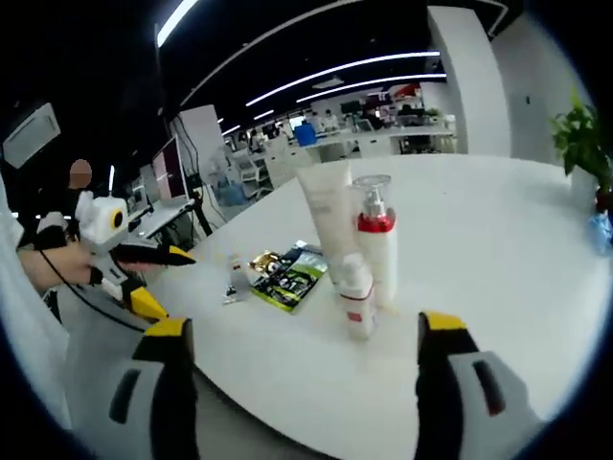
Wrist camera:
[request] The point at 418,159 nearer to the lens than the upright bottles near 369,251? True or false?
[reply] false
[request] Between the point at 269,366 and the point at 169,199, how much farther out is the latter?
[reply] around 19.7 inches
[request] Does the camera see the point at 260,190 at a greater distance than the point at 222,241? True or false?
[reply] true
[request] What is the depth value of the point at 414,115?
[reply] around 113.2 inches
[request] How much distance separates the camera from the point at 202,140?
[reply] around 157.7 inches
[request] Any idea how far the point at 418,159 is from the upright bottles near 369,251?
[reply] around 33.3 inches
